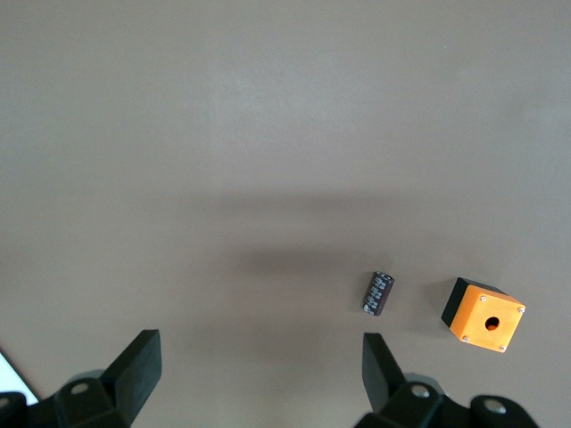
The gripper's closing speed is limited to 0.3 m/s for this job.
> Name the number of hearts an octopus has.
An octopus has three hearts.
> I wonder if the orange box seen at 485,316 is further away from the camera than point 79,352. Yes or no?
no
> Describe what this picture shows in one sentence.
Two black gripper fingers reach in from the bottom edge over a plain grey surface holding a small dark object with light lettering and an orange and black box with a round hole in it.
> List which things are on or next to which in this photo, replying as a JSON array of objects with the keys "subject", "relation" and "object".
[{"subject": "small dark object with light lettering", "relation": "on", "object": "grey surface"}, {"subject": "orange and black box", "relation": "on", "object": "grey surface"}, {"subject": "small dark object with light lettering", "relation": "next to", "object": "orange and black box"}]
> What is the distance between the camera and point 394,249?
20.9 inches
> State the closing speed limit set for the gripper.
The gripper's closing speed limit is 0.3 m/s.
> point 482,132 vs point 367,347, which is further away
point 482,132
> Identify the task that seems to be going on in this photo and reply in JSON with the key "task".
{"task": "an open gripper seems to be approaching small objects on a flat surface, possibly to pick one up"}
